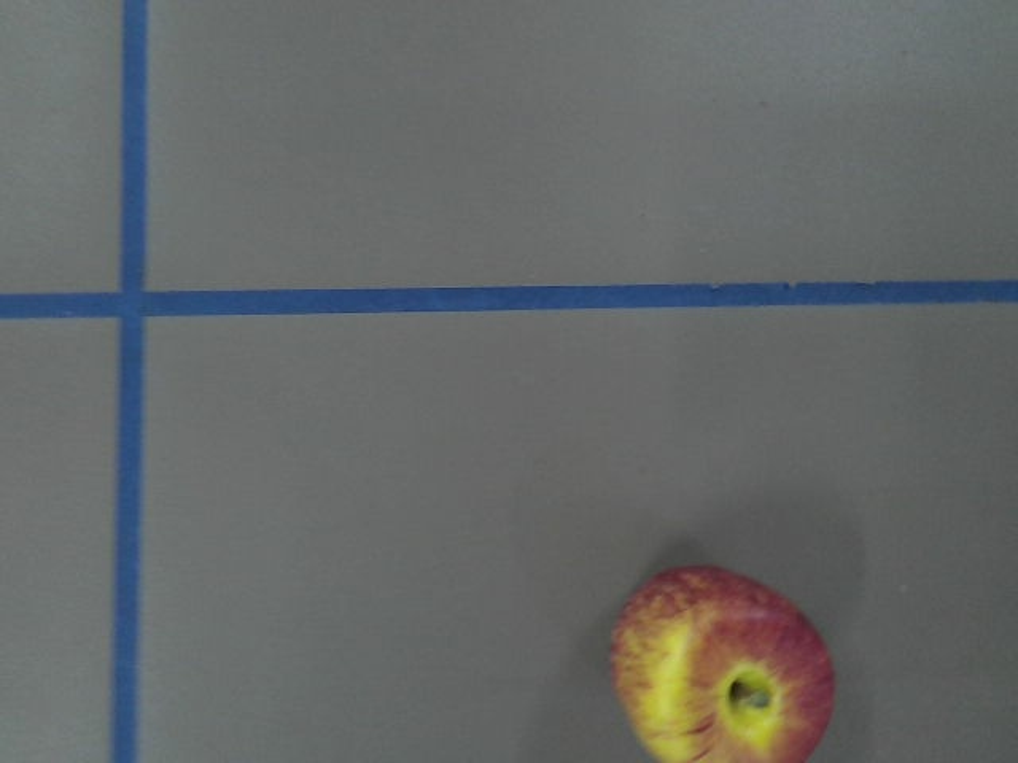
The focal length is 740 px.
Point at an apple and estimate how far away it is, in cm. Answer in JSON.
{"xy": [722, 674], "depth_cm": 25.3}
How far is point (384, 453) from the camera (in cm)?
29.3
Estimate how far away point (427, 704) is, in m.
0.290
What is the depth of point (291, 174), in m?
0.295
